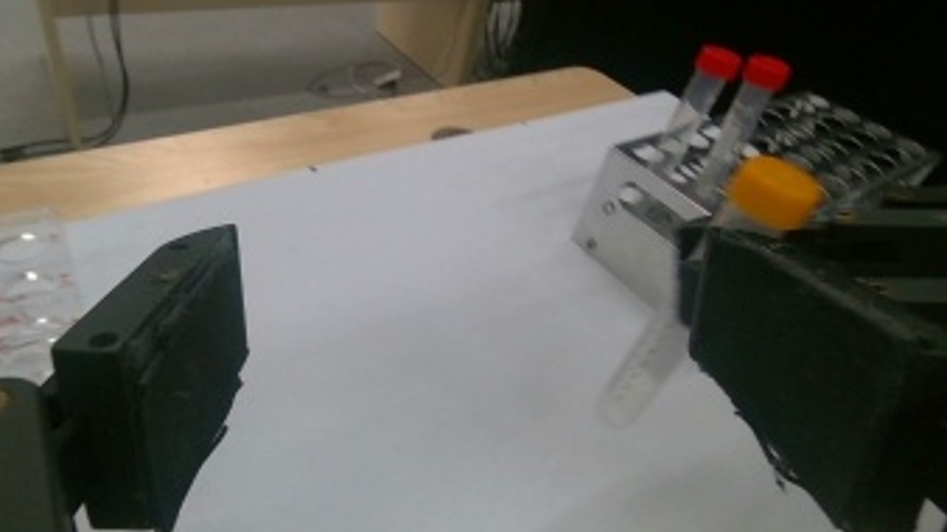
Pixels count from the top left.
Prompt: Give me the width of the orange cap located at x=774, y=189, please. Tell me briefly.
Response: The span of the orange cap located at x=774, y=189 from edge to edge is 2.1 centimetres.

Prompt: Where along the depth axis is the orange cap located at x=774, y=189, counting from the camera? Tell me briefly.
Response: The orange cap located at x=774, y=189 is at a depth of 15.7 centimetres.

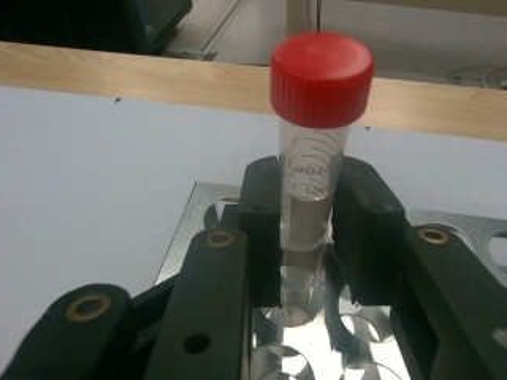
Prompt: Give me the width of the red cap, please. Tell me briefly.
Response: The span of the red cap from edge to edge is 1.7 centimetres.

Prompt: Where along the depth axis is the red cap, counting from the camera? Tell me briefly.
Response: The red cap is at a depth of 5.9 centimetres.

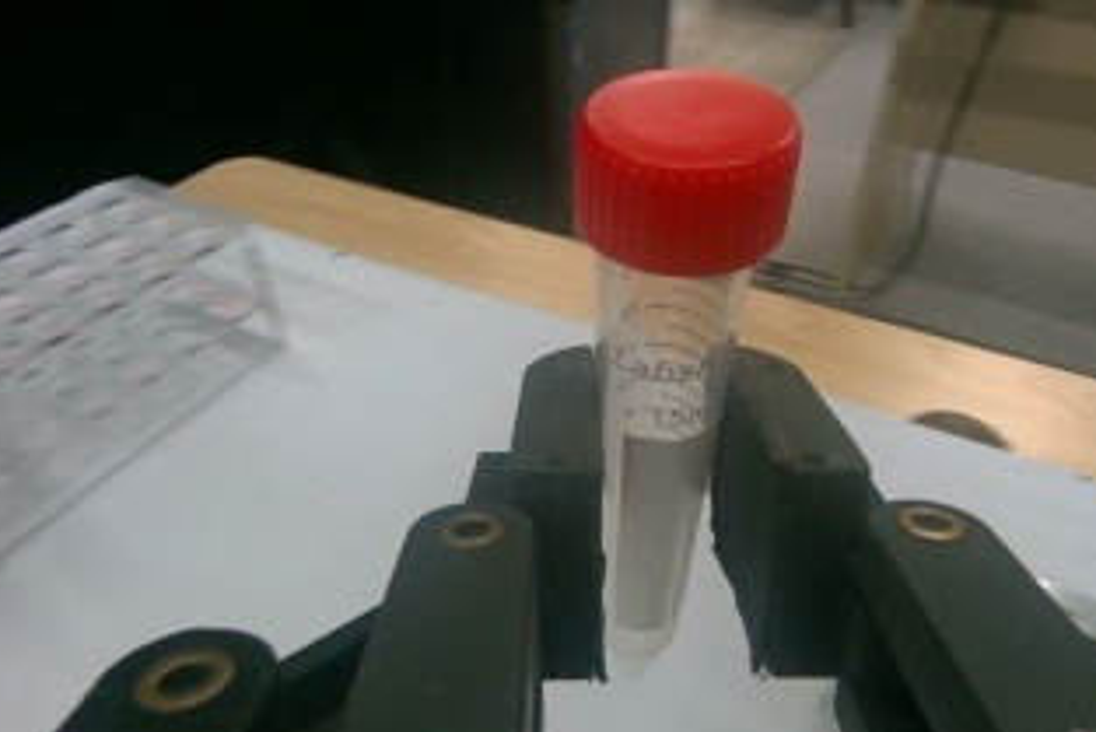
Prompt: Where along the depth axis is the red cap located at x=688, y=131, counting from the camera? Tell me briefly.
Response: The red cap located at x=688, y=131 is at a depth of 6.1 centimetres.

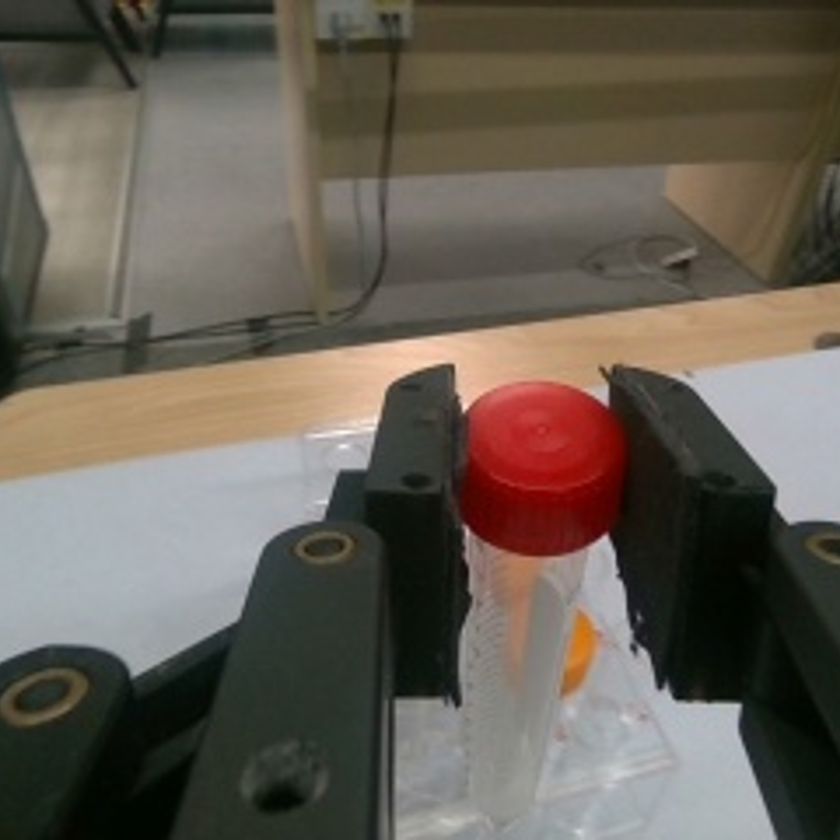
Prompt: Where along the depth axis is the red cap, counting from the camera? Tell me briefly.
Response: The red cap is at a depth of 10.0 centimetres.

